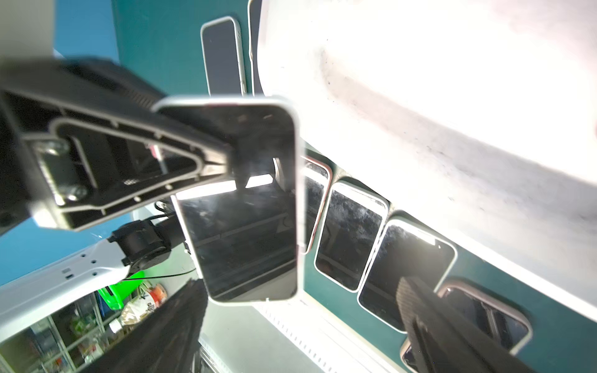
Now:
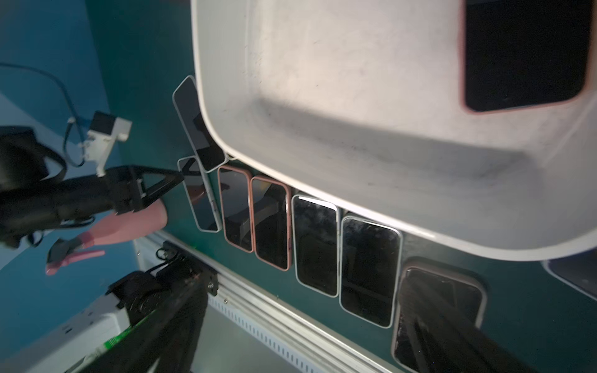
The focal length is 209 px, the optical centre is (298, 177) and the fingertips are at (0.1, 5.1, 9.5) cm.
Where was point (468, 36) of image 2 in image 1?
out of view
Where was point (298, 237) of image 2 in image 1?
[327, 227]
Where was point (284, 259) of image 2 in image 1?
[304, 243]
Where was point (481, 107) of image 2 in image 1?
out of view
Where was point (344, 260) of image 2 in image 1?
[377, 261]
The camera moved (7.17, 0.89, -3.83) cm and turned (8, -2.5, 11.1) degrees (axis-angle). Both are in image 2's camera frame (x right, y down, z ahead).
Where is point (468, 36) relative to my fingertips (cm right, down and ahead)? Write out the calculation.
Same point in image 1: out of view, so can't triangulate
Depth: about 17.0 cm
Right of the camera: about 13.9 cm
Down from the camera: about -10.7 cm
Offset = (right, down, depth) - fingertips = (13.9, -10.7, 17.0) - (0.1, 5.1, 9.5) = (13.8, -15.8, 7.5) cm
Between the fingers? no
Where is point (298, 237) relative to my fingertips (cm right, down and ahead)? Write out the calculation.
Same point in image 1: (327, 227)
Lens distortion: small
With the camera's turn undone = (327, 227) rotated by (-8, 2.5, -11.1) degrees = (350, 252)
Parallax in x = 350 - 298 = 52 px
Pixels from centre = 350 - 298 = 52 px
Depth = (focal length * move right - pixels from centre * move ahead) / parallax = (209 * 7.17 - 52 * (-3.83)) / 52 = (1498.53 - (-199.16)) / 52 = 1697.69 / 52 = 32.6 cm
Right of the camera: about 0.0 cm
Down from the camera: about 8.8 cm
Offset = (right, down, depth) - fingertips = (0.0, 8.8, 32.6) - (0.1, 5.1, 9.5) = (-0.1, 3.7, 23.1) cm
Between the fingers? no
